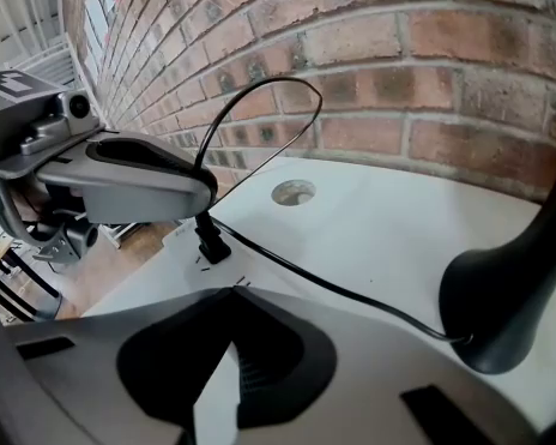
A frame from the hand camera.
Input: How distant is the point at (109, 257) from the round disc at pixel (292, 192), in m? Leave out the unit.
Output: 1.882
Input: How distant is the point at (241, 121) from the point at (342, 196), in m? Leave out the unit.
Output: 0.243
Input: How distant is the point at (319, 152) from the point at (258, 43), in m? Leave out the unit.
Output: 0.193
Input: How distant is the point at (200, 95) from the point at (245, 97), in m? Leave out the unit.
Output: 0.135
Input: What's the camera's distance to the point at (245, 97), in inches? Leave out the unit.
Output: 10.6
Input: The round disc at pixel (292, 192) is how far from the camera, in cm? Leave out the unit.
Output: 26.8
